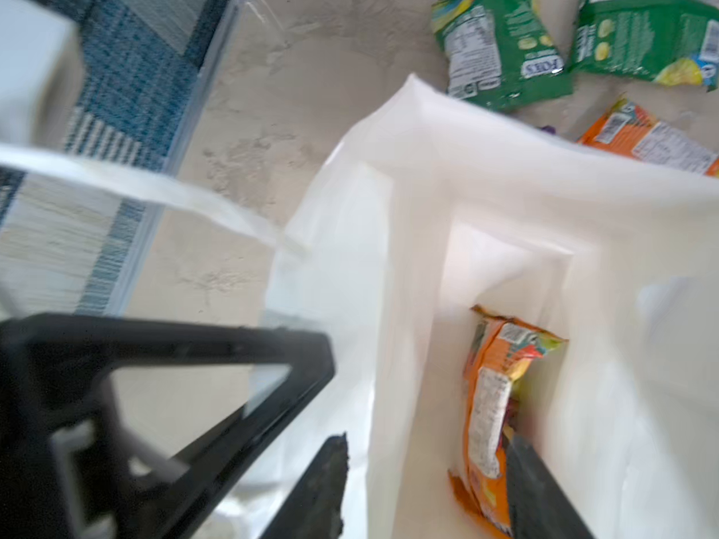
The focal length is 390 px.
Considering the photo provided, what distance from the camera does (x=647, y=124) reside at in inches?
12.62

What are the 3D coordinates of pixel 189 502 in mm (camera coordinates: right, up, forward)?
(-41, -54, 110)

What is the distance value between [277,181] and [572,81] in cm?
36.2

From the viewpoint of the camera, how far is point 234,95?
0.56 m

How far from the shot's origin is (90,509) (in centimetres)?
9.9

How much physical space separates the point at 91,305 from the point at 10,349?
59.0cm

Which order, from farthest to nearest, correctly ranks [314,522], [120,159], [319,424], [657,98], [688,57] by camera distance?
1. [120,159]
2. [657,98]
3. [688,57]
4. [319,424]
5. [314,522]

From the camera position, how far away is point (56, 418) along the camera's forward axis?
3.67 inches

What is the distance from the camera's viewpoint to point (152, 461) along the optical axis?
0.12 metres

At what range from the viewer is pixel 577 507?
0.23 meters

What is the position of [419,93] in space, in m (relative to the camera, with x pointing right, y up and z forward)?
(0.022, 0.059, 0.133)

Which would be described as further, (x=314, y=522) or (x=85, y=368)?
(x=85, y=368)

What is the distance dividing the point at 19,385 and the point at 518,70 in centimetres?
42.8

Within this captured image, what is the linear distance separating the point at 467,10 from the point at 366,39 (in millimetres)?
145

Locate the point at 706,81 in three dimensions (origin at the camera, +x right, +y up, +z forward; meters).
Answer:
(0.331, 0.168, 0.309)

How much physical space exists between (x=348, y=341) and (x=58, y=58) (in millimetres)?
109

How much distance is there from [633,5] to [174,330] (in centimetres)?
47.2

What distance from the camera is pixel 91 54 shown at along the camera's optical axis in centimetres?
52.6

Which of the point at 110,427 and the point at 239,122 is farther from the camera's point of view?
the point at 239,122

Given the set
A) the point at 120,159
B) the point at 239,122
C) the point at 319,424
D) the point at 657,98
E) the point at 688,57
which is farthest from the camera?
the point at 120,159

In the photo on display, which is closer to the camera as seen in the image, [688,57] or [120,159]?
[688,57]

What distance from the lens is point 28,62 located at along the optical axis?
3.78 inches

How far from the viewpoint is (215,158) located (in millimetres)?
545
